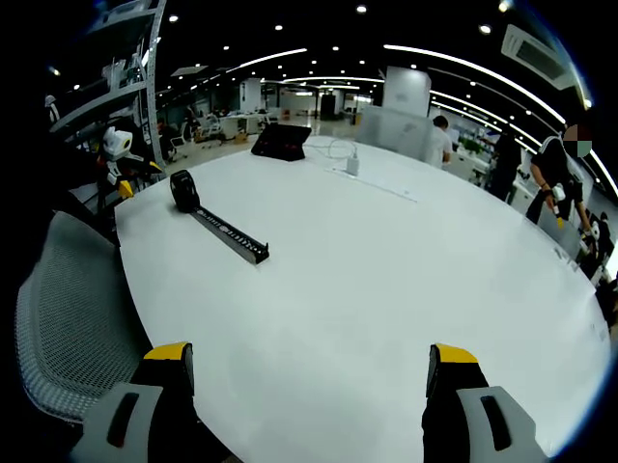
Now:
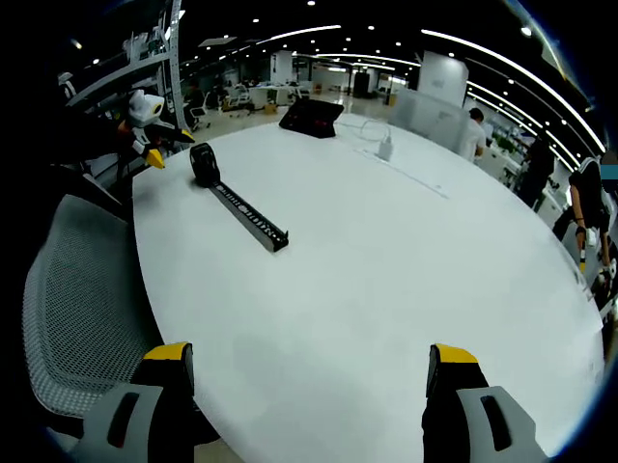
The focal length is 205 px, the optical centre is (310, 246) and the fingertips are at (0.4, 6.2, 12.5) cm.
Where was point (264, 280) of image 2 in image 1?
[248, 292]
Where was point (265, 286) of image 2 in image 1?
[251, 296]
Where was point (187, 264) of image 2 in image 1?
[175, 281]
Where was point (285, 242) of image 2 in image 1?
[266, 254]
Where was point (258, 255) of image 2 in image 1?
[241, 269]
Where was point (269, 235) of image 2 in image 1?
[251, 249]
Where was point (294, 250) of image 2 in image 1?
[277, 263]
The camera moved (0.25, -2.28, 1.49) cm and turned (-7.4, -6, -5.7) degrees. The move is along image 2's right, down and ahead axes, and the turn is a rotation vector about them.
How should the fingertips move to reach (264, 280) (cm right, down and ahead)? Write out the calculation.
Same point in image 1: (248, 292)
Lens distortion: too large to triangulate
Estimated depth: about 23.0 cm
Right of the camera: about -5.4 cm
Down from the camera: about 4.0 cm
Offset = (right, down, depth) - fingertips = (-5.4, 4.0, 23.0) - (0.4, 6.2, 12.5) = (-5.8, -2.2, 10.5) cm
Between the fingers? no
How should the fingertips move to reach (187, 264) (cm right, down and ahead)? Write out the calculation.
Same point in image 1: (175, 281)
Lens distortion: too large to triangulate
Estimated depth: about 24.1 cm
Right of the camera: about -16.7 cm
Down from the camera: about 2.5 cm
Offset = (right, down, depth) - fingertips = (-16.7, 2.5, 24.1) - (0.4, 6.2, 12.5) = (-17.1, -3.7, 11.6) cm
Between the fingers? no
